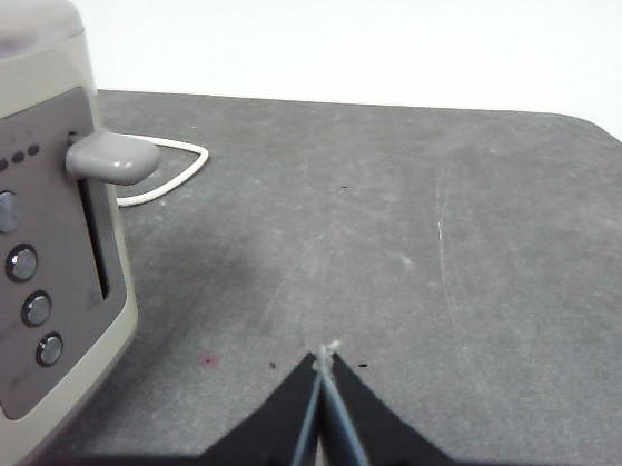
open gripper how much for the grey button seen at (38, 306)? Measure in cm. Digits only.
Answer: 1.1
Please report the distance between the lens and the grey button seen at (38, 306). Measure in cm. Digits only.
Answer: 19.0
